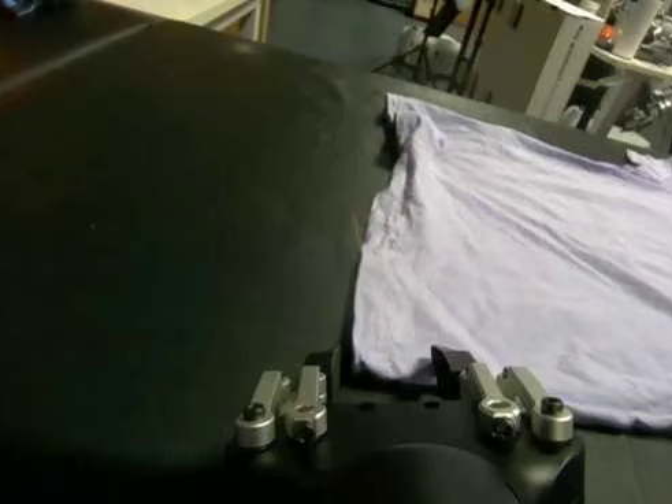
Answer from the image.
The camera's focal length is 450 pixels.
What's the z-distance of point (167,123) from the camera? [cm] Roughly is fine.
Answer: Approximately 40 centimeters.
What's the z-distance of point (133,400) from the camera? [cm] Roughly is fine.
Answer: Approximately 20 centimeters.
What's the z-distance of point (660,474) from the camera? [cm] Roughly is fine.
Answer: Approximately 21 centimeters.
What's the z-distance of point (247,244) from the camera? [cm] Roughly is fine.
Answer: Approximately 29 centimeters.
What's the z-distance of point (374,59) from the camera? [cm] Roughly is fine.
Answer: Approximately 365 centimeters.
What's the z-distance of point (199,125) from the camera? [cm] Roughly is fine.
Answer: Approximately 41 centimeters.
